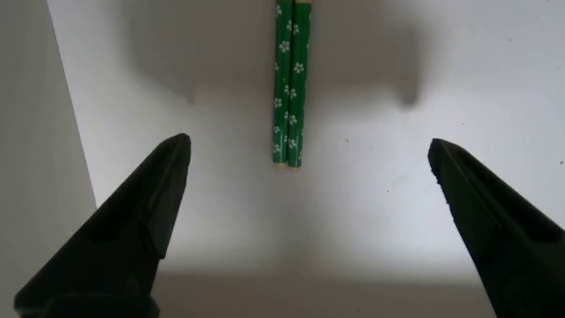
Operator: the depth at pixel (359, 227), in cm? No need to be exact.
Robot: around 19 centimetres
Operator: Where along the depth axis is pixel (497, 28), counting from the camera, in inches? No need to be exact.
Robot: around 5 inches
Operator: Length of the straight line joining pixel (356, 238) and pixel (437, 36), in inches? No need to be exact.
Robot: around 5 inches
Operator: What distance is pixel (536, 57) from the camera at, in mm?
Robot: around 133 millimetres
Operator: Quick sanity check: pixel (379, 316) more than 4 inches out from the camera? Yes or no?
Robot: yes
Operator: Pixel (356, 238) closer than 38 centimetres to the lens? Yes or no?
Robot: yes
